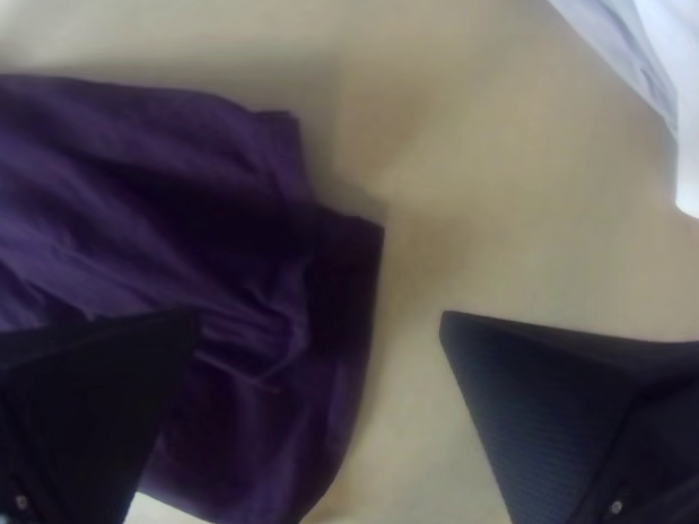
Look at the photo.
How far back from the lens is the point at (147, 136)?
18.7 cm
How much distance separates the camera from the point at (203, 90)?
19.8 cm
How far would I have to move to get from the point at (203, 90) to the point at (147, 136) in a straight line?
4.3 cm
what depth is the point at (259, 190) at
19.1 cm
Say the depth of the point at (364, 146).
19.8 cm
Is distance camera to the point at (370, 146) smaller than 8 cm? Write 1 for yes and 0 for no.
0
